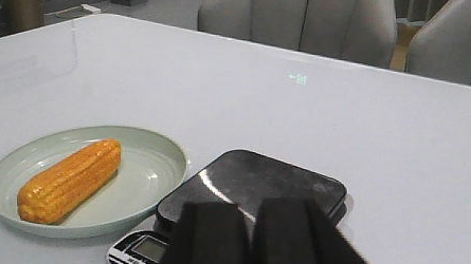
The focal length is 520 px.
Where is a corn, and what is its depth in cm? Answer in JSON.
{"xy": [61, 187], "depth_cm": 48.0}
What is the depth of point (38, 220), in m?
0.463
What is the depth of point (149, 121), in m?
0.700
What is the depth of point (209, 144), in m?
0.646
